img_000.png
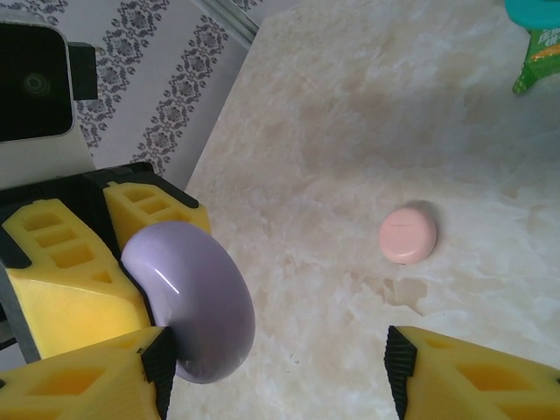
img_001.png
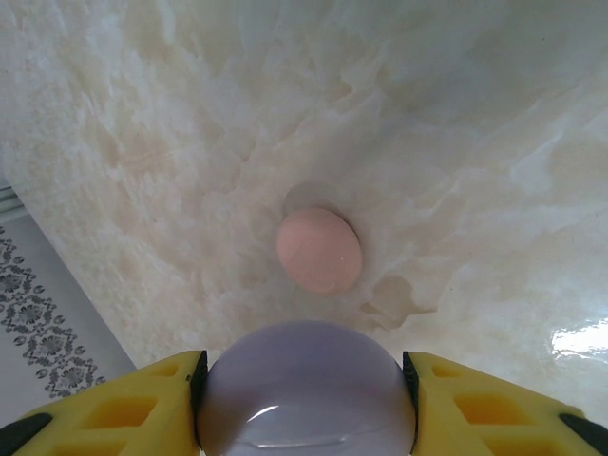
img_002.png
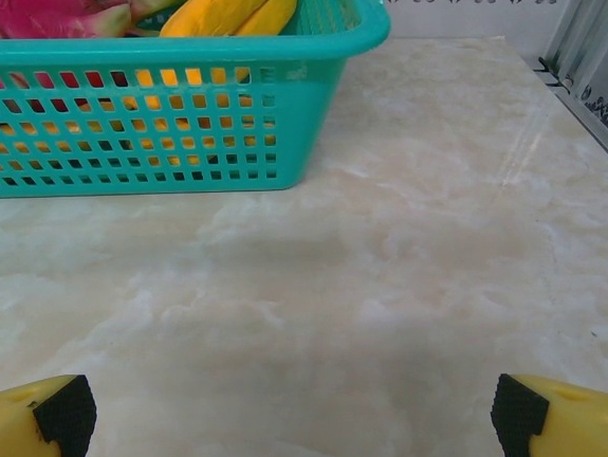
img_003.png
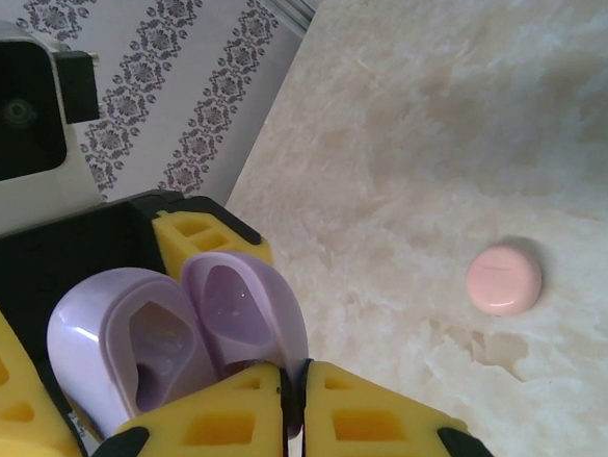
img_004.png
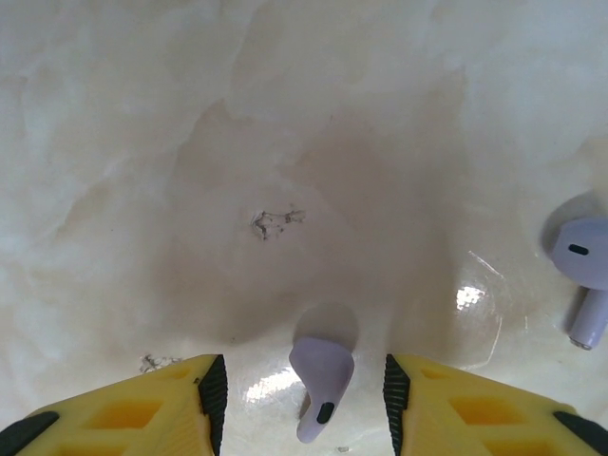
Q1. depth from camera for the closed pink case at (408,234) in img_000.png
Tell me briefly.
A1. Depth: 0.279 m.

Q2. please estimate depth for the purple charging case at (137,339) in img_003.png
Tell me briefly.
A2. It's 0.076 m away.

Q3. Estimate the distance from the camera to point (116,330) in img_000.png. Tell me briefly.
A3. It's 0.094 m away.

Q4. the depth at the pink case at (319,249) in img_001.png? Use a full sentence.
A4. The pink case at (319,249) in img_001.png sits about 0.185 m away.

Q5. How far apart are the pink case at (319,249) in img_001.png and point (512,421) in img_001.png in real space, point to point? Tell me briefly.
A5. Straight line: 0.125 m.

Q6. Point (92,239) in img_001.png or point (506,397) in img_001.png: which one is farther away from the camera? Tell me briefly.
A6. Point (92,239) in img_001.png is the farther one.

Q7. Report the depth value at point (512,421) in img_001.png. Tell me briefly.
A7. 0.067 m, roughly.

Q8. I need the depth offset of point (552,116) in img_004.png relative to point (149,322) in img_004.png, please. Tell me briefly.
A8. Just about -0.021 m.

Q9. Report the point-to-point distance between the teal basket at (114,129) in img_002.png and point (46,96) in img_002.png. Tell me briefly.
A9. Close to 0.032 m.

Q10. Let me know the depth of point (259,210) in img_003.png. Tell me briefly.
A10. 0.607 m from the camera.

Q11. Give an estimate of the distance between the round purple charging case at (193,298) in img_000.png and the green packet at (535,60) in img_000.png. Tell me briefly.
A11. 0.309 m or so.

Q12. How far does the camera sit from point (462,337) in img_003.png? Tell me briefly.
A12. It's about 0.302 m away.

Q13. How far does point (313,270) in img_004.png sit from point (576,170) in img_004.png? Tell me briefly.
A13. Around 0.065 m.

